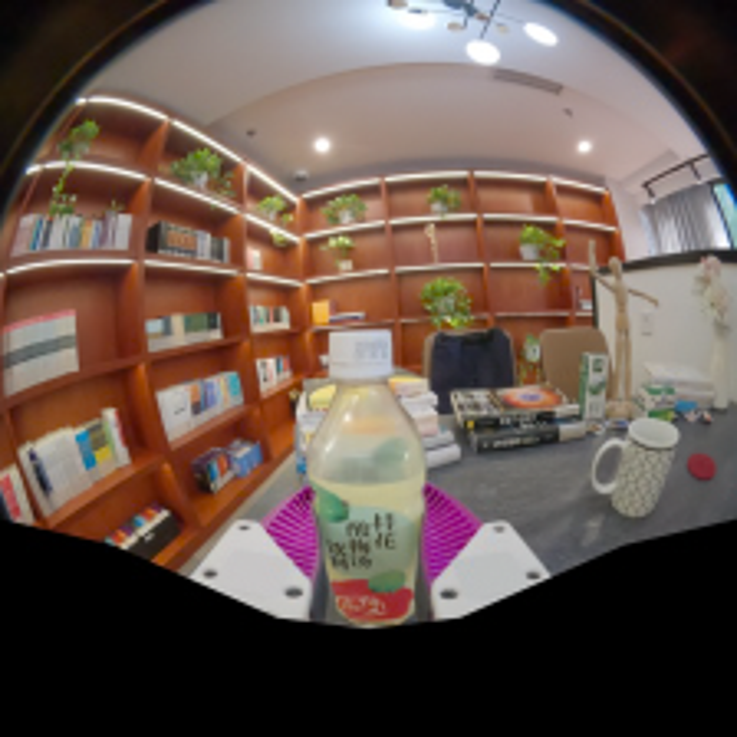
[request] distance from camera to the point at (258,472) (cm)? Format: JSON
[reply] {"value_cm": 167.4}
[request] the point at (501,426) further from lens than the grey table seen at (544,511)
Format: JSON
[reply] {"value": true}
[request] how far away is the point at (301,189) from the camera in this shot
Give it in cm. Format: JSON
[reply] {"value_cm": 227.5}
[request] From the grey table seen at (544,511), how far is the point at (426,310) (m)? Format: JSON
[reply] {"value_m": 2.308}
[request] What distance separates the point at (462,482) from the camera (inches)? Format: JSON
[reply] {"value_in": 13.6}
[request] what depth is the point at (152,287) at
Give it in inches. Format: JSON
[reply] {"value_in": 45.8}
